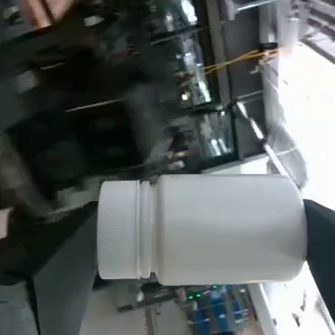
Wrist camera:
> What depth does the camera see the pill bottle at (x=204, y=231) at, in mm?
Its depth is about 97 millimetres.
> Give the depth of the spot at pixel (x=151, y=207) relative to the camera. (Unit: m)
Estimated at 0.102 metres.
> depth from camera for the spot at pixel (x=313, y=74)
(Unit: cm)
I'd estimate 363.8 centimetres.
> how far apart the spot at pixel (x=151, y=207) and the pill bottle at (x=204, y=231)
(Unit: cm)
Estimated: 1.9 centimetres.
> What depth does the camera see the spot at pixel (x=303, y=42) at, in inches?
I'd say 141.3 inches.
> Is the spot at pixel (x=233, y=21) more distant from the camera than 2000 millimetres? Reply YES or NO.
YES
